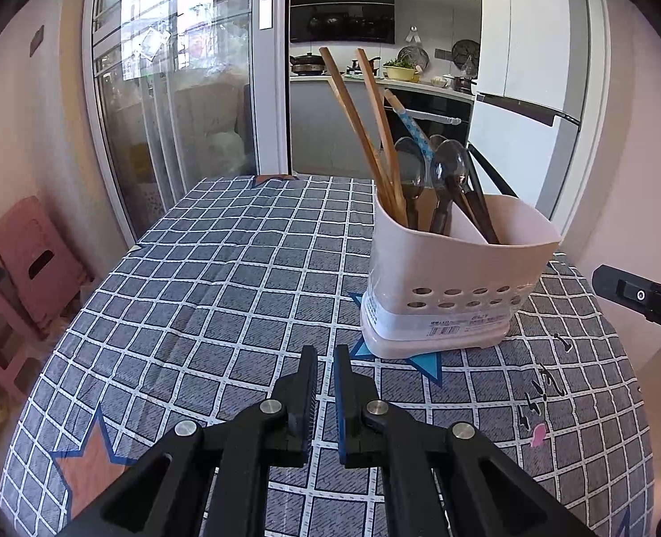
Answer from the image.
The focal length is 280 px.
> Need the closer of the surface at <417, 311> and the surface at <335, 480> to the camera.
The surface at <335, 480>
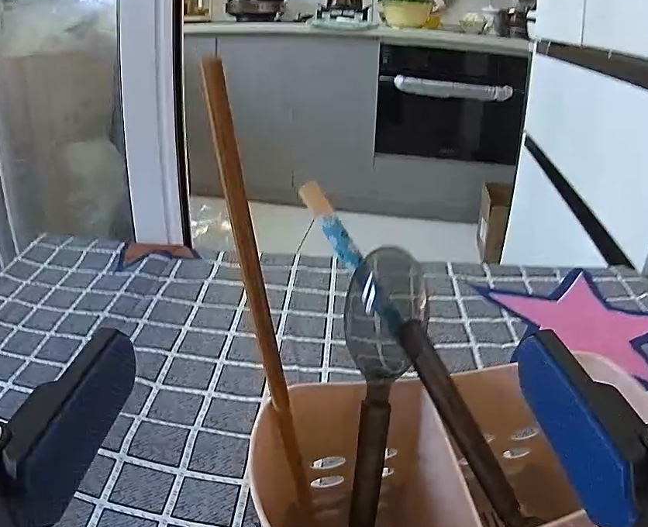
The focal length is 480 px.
> Need the closer of the surface at <565, 363> and the surface at <451, 17> to the camera.
The surface at <565, 363>
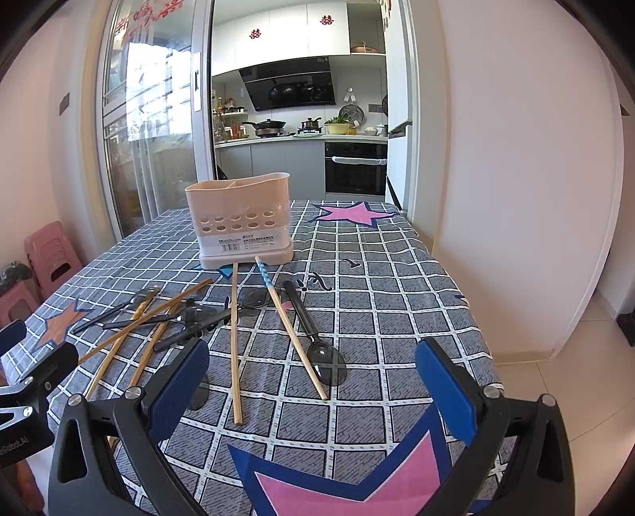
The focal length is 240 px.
> Need the closer of the surface at <243, 68> and the surface at <227, 131> to the camera.
The surface at <243, 68>
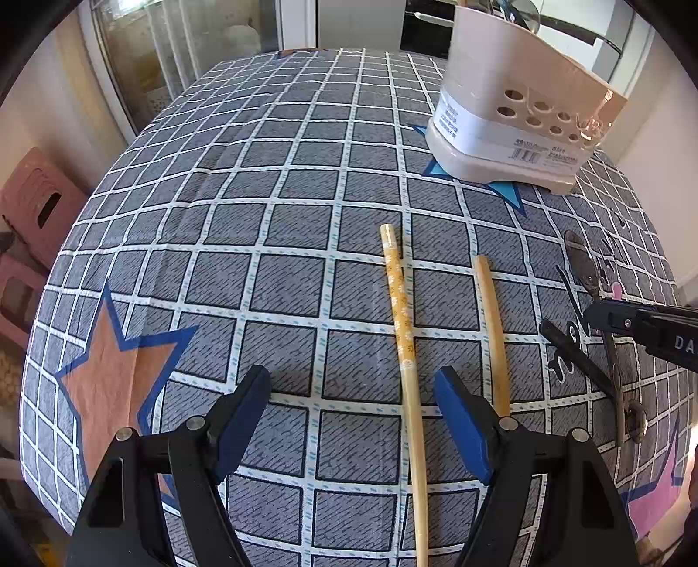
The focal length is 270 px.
> Need the closer of the surface at <148, 221> and the surface at <431, 432> to the camera.
The surface at <431, 432>
